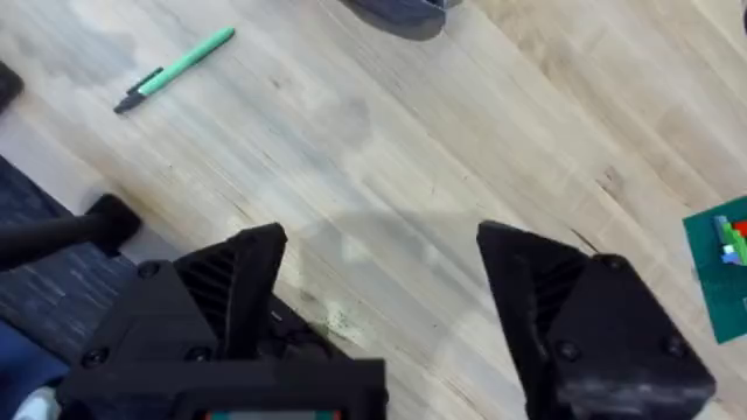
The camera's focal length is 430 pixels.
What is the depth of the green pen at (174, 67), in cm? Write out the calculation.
Actual size ≈ 14.3 cm
Edges: (114, 110), (230, 28)
Size in pixels = sqrt((230 - 114)^2 + (110 - 28)^2) = 142 px
Distance from the camera = focal length * actual size / size in pixels = 430 * 14.3 / 142 = 43.3 cm
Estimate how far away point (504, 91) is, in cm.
47.2
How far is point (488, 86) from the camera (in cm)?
47.0
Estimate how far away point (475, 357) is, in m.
0.486
